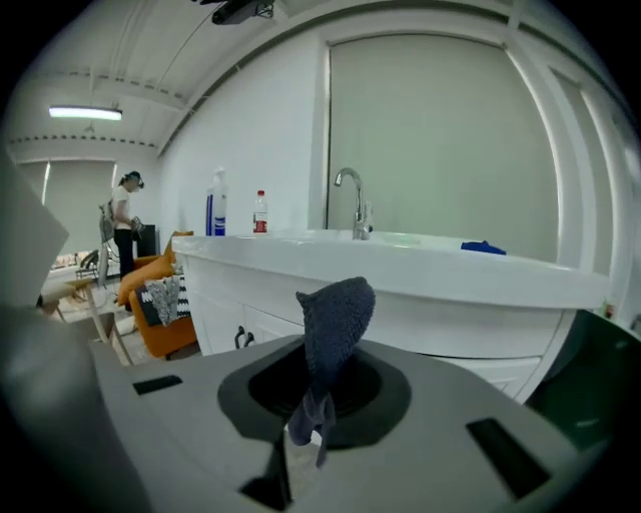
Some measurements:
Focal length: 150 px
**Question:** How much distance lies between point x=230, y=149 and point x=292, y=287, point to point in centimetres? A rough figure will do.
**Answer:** About 135 cm

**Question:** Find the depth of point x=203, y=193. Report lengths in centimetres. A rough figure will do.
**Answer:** About 120 cm

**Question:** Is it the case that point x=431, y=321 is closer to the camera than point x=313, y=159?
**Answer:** Yes

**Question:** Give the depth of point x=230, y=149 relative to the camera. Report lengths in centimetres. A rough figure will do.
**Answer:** About 96 cm

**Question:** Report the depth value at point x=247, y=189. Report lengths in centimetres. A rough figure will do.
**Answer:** About 90 cm

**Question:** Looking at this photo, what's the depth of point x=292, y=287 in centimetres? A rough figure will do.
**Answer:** About 23 cm

